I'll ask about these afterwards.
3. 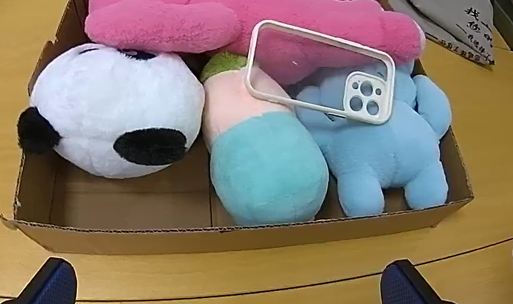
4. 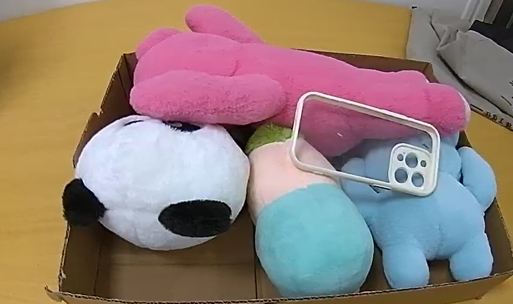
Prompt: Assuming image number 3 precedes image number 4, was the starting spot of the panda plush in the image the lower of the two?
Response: no

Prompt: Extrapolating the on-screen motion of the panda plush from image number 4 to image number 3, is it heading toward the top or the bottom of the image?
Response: the top

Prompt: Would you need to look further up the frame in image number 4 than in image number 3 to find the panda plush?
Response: no

